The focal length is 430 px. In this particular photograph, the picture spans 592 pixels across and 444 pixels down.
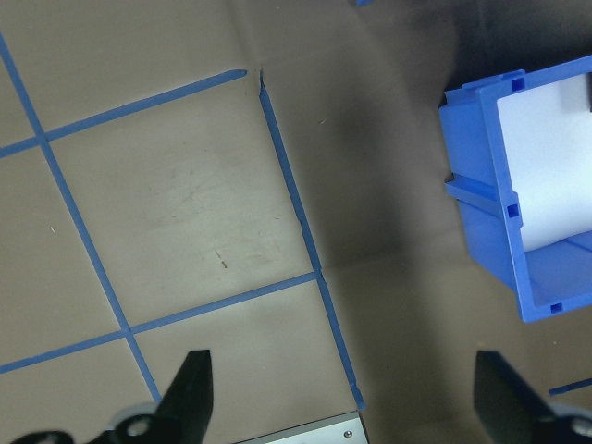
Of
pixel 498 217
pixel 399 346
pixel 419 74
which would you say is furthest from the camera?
pixel 399 346

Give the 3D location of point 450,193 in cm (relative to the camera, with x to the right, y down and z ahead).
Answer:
(16.7, -3.2, 47.2)

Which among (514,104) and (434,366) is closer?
(514,104)

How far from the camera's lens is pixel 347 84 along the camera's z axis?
451mm

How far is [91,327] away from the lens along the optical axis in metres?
0.512

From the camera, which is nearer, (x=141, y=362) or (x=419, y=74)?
(x=419, y=74)

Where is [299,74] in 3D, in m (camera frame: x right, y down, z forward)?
(-0.001, -0.155, 0.448)

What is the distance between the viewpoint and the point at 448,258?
0.497 m

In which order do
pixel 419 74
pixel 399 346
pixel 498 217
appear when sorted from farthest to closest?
pixel 399 346 > pixel 419 74 > pixel 498 217

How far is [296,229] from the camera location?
48.7 cm

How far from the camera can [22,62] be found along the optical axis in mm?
441

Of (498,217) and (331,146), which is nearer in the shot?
(498,217)

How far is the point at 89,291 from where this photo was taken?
1.645 ft

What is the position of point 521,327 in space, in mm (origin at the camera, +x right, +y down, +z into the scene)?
(269, 128, 519)

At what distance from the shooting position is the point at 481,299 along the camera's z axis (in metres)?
0.510

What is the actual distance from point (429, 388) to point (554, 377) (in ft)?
0.516

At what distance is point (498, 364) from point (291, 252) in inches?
14.70

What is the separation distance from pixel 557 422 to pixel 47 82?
51.2cm

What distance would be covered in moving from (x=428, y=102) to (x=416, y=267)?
0.611ft

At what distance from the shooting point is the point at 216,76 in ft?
1.467

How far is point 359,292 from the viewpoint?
506 mm

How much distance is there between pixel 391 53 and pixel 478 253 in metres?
0.232

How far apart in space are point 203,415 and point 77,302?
442 millimetres
